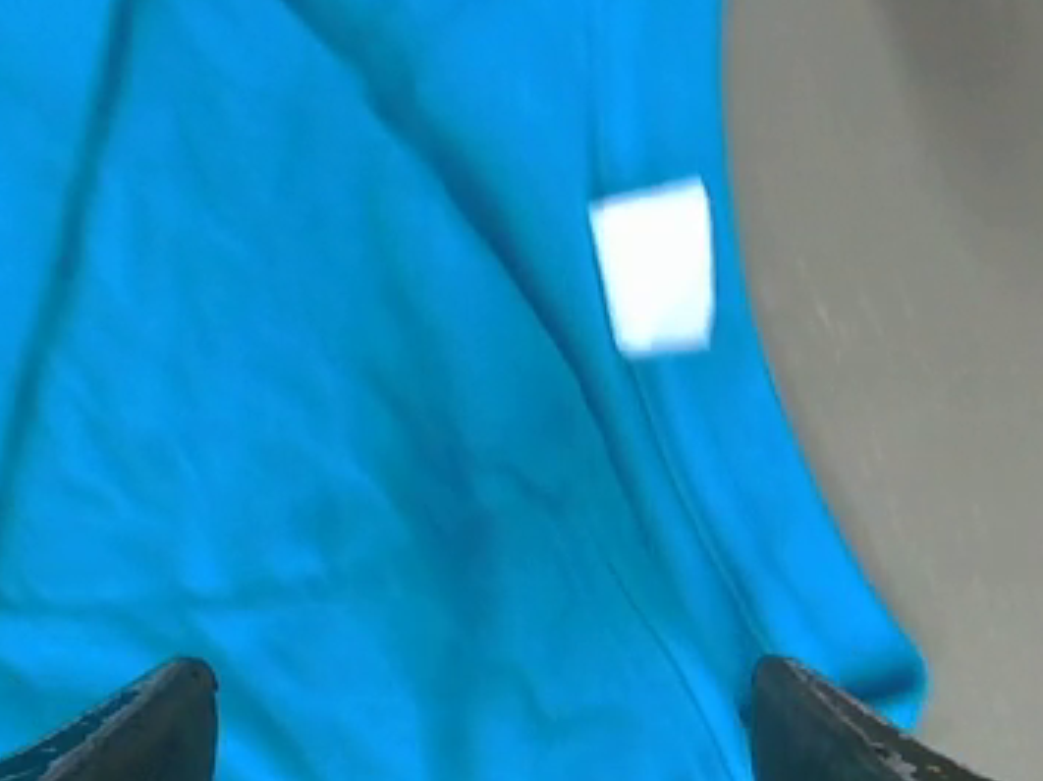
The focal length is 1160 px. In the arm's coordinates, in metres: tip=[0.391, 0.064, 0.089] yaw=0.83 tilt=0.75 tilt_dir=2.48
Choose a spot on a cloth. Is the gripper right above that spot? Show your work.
Cloth: pixel (81, 257)
Where the gripper would land: (508, 602)
Error right in the image ≈ -0.077 m
Error up in the image ≈ 0.059 m
Image right, in the arm's axes = (cos(yaw), sin(yaw)) = (cos(0.83), sin(0.83)) = (0.675, 0.738)
Image up, in the arm's axes = (-sin(yaw), cos(yaw)) = (-0.738, 0.675)
Move = error right · image right + error up · image up = -0.077 · (0.675, 0.738) + 0.059 · (-0.738, 0.675) = (-0.096, -0.017) m
New position = tip + move = (0.391, 0.064) + (-0.096, -0.017) = (0.295, 0.047) m
Length of the move = √((-0.096)² + (-0.017)²) = 0.097 m
Lined up (within 0.02 m)? 0.097 ≥ 0.02, so no
